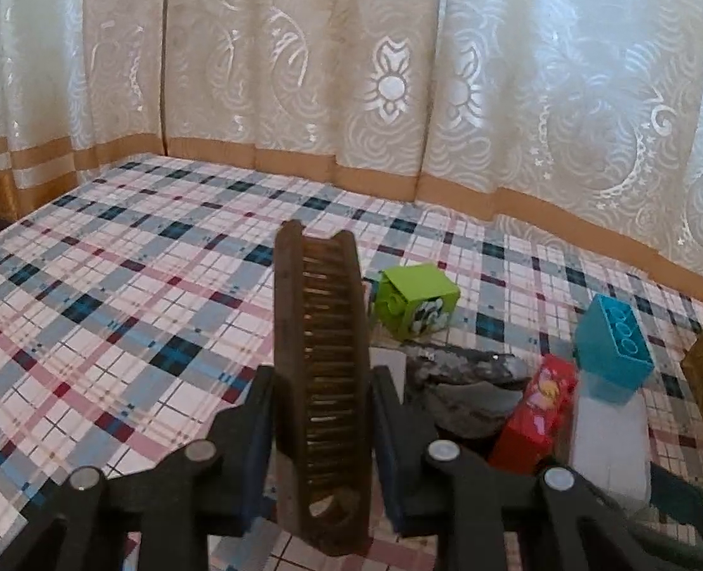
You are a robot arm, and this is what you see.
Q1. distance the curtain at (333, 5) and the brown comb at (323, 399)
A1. 34.8 cm.

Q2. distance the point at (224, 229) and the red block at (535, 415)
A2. 25.8 cm.

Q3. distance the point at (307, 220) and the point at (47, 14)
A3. 48.8 cm.

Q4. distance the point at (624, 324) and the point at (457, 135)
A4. 21.6 cm.

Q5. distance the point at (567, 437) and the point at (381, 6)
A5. 34.2 cm.

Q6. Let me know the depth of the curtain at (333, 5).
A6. 29.2 cm.

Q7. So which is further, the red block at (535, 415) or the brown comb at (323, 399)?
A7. The red block.

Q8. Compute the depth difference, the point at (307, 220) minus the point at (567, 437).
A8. 17.4 cm.

